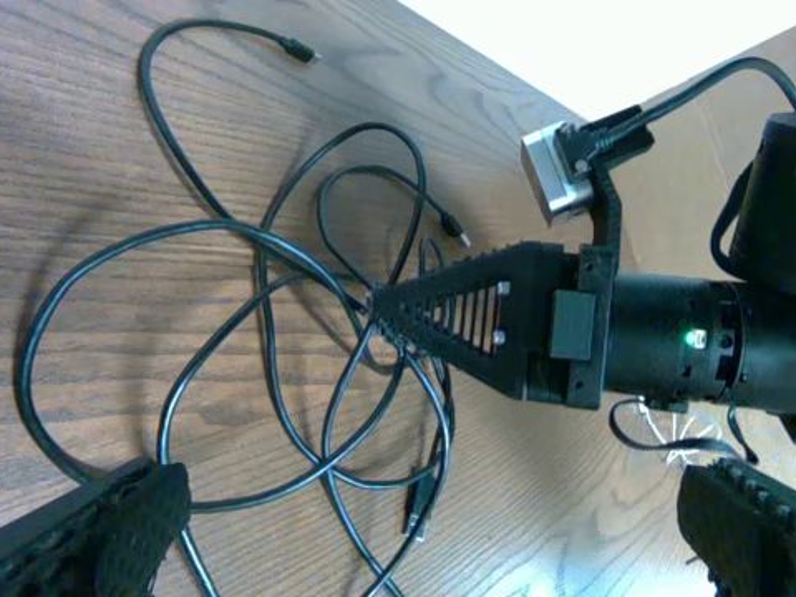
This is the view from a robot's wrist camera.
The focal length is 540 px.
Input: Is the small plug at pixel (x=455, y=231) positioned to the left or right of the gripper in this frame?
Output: right
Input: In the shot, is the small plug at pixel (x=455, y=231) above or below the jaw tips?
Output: above
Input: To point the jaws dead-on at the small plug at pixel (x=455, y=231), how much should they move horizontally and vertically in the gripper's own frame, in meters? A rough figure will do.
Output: right 0.01 meters, down 0.08 meters
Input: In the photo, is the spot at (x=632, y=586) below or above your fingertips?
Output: below
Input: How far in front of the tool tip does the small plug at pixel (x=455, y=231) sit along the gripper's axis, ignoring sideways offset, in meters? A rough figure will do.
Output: 0.38 meters
